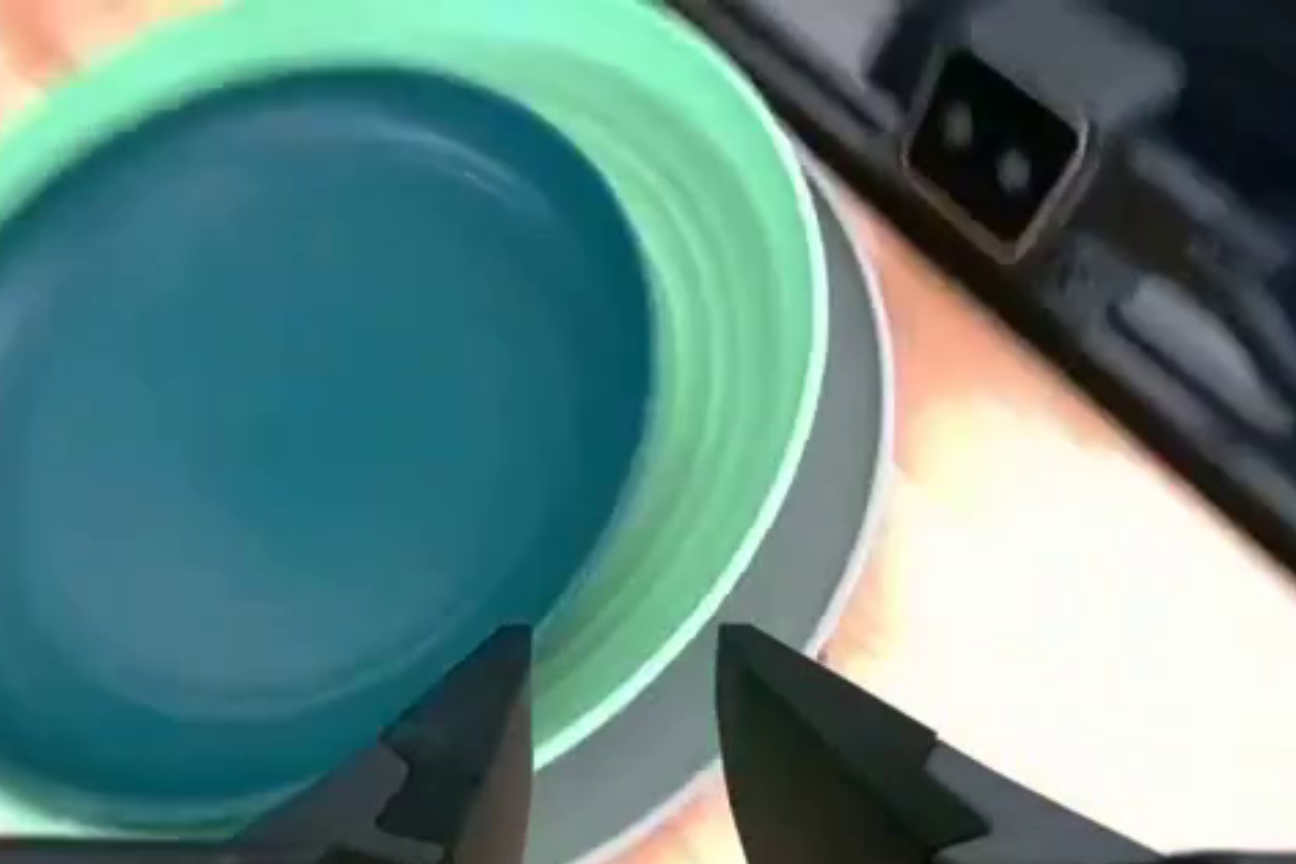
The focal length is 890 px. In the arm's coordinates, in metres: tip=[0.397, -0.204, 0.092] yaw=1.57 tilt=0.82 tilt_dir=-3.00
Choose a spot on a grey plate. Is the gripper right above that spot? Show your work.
Grey plate: at (840, 469)
Going straight down, the gripper lands at: (653, 780)
Gap right in the image ≈ 0.047 m
Gap up in the image ≈ 0.066 m
Image right, in the arm's axes = (cos(yaw), sin(yaw)) = (cos(1.57), sin(1.57)) = (0.001, 1.000)
Image up, in the arm's axes = (-sin(yaw), cos(yaw)) = (-1.000, 0.001)
Move = gap right × image right + gap up × image up = 0.047 × (0.001, 1.000) + 0.066 × (-1.000, 0.001) = (-0.066, 0.047) m
New position = tip + move = (0.397, -0.204) + (-0.066, 0.047) = (0.331, -0.157) m
Distance to move = √((-0.066)² + 0.047²) = 0.081 m
Lined up (within 0.02 m)? 0.081 ≥ 0.02, so no
